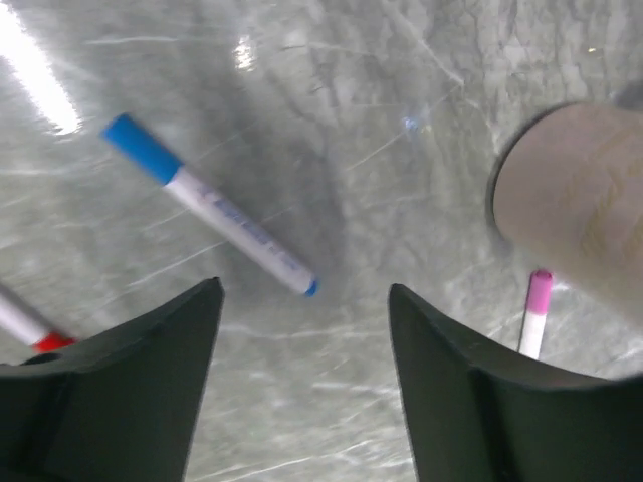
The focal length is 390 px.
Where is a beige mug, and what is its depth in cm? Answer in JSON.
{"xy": [573, 211], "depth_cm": 16.7}
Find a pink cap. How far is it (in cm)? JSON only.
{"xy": [541, 291], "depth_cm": 26.3}
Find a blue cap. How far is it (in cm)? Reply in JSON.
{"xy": [140, 148], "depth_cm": 15.8}
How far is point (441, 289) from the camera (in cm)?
24.6
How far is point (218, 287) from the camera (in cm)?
14.6
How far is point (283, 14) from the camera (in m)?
0.15
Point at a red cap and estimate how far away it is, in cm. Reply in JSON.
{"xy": [49, 341], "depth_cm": 18.6}
